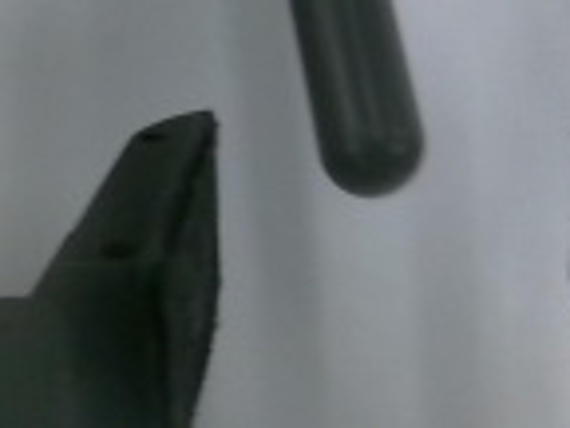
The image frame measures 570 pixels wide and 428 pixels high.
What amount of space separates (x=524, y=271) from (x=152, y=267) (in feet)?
0.367

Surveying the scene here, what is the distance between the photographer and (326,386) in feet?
0.579

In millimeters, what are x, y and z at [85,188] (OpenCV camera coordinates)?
(-42, -6, 182)

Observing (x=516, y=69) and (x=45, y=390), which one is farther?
(x=516, y=69)

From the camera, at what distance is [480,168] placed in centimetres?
16.8

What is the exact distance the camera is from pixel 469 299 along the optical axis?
170 millimetres

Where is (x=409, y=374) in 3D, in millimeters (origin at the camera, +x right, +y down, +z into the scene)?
(25, 31, 173)

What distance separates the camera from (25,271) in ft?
0.610

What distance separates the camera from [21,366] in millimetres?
67

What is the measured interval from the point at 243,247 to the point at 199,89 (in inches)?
1.33

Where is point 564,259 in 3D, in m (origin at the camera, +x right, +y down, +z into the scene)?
(0.054, 0.009, 0.166)

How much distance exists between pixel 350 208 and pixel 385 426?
0.044m

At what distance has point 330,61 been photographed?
9.9cm

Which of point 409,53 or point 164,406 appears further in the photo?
point 409,53

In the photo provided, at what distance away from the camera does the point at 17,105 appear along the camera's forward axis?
184 mm

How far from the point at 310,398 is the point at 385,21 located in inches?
3.85

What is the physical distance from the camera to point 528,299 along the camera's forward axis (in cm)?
16.8

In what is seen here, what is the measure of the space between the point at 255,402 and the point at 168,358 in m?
0.107

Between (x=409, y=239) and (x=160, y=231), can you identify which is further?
(x=409, y=239)

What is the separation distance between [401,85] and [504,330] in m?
0.085

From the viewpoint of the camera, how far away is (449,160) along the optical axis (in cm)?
16.9
